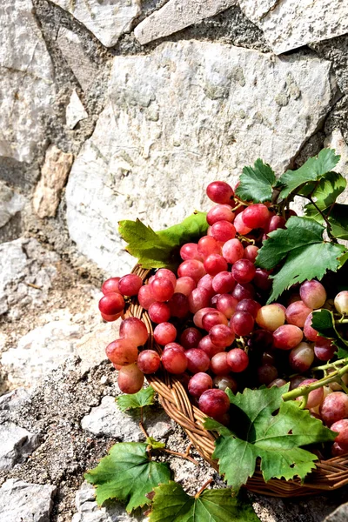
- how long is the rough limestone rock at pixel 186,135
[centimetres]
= 26.7
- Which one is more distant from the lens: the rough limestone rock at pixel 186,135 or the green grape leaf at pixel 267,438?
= rough limestone rock
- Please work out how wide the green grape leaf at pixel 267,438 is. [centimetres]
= 8.0
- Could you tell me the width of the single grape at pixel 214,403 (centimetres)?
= 2.1
